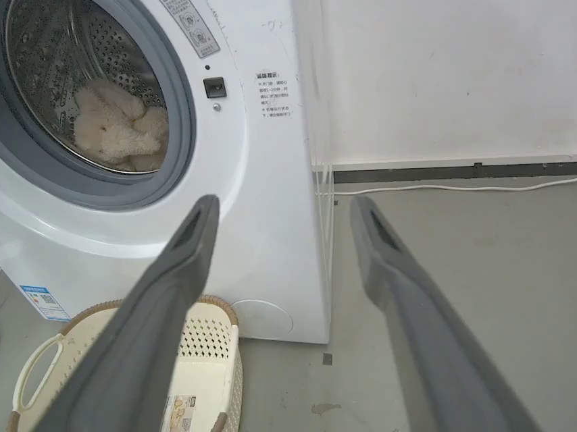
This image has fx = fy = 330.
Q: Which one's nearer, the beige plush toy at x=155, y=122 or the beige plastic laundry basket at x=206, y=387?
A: beige plastic laundry basket
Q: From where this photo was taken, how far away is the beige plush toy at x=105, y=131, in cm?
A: 59.7
